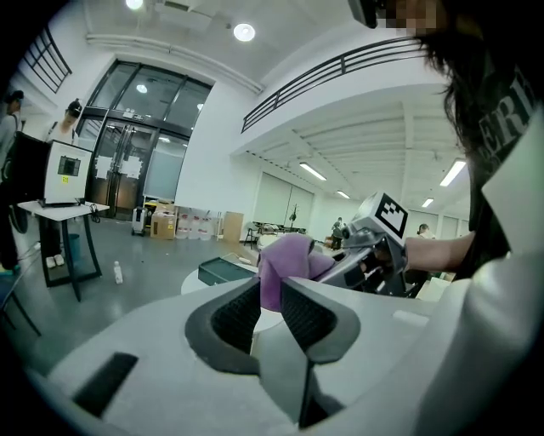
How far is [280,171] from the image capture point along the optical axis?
15.257ft

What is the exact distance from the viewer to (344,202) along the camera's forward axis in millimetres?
5346

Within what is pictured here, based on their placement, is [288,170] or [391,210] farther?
[288,170]

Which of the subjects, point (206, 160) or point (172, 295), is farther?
point (206, 160)

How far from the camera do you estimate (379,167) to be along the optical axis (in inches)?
96.91

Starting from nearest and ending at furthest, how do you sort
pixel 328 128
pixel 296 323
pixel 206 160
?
pixel 296 323 < pixel 328 128 < pixel 206 160

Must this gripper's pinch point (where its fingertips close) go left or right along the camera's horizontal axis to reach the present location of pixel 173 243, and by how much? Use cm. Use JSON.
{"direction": "left", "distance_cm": 196.2}

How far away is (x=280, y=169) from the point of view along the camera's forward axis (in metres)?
4.637

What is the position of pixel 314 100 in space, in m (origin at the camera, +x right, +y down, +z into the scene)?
(0.555, -1.519, 1.331)

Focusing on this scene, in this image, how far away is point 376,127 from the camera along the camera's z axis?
141.3 centimetres

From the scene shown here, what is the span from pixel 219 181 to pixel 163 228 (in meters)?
1.878

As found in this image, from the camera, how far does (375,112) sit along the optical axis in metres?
1.180

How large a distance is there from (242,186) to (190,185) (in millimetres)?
1484

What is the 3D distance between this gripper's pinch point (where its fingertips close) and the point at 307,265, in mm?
50

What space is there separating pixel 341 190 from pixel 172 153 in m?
6.109

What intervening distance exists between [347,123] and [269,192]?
327.6cm

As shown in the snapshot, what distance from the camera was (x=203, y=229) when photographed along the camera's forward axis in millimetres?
2802

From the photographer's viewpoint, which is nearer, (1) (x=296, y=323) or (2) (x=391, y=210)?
(1) (x=296, y=323)

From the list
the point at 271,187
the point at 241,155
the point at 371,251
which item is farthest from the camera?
the point at 271,187

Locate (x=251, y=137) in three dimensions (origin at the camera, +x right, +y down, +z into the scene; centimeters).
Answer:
(-46.2, -170.8, 256.0)

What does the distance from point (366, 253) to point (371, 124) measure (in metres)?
2.363

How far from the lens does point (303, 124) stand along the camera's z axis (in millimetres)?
1965

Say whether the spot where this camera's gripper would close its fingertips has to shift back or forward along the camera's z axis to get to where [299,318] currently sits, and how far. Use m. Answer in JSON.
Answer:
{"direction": "back", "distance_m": 0.032}

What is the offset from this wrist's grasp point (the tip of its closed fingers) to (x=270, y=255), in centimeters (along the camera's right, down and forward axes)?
(-1.0, -0.5, 4.4)

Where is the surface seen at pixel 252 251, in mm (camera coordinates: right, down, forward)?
(-518, 931, 3209)

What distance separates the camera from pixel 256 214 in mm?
4364

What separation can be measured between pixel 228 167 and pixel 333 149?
2.778 meters
